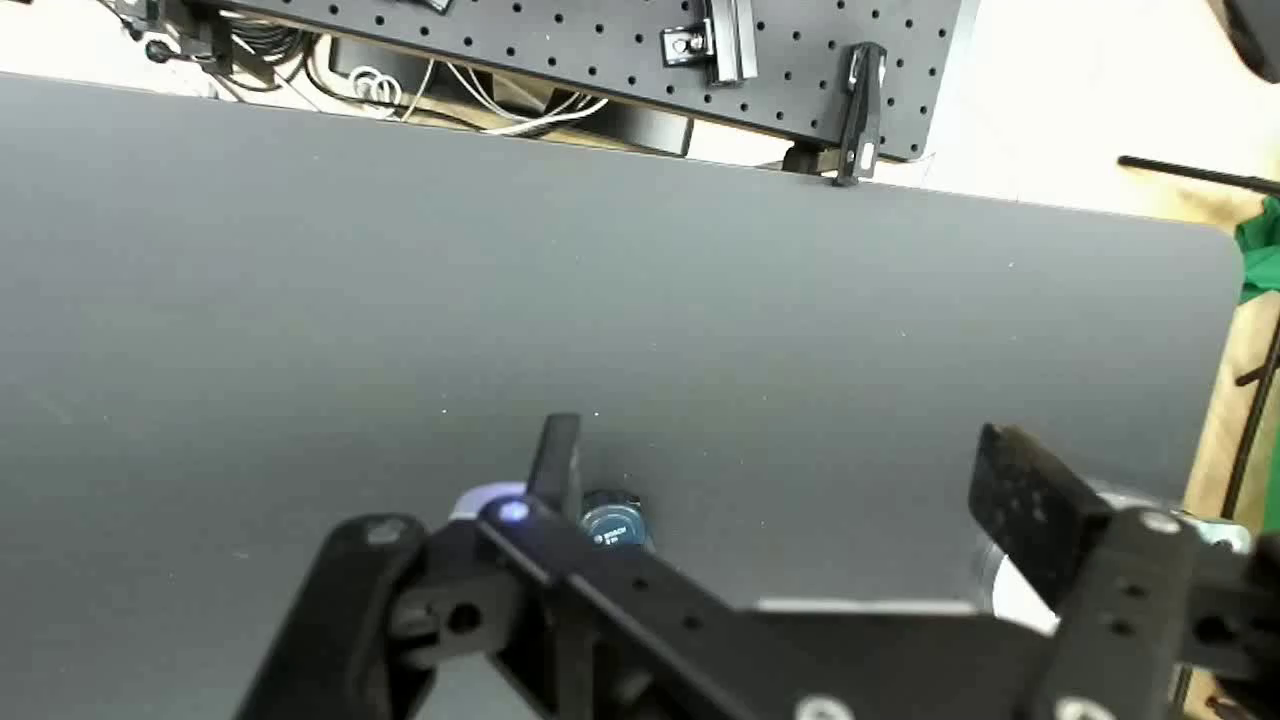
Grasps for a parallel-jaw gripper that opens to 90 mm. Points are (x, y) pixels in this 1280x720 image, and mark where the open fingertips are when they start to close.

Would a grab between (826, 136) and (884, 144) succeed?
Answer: Yes

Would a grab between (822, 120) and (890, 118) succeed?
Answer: Yes

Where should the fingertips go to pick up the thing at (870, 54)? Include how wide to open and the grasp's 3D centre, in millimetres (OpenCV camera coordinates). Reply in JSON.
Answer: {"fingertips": [[834, 111], [885, 117]], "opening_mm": 45, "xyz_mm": [174, -201, 591]}

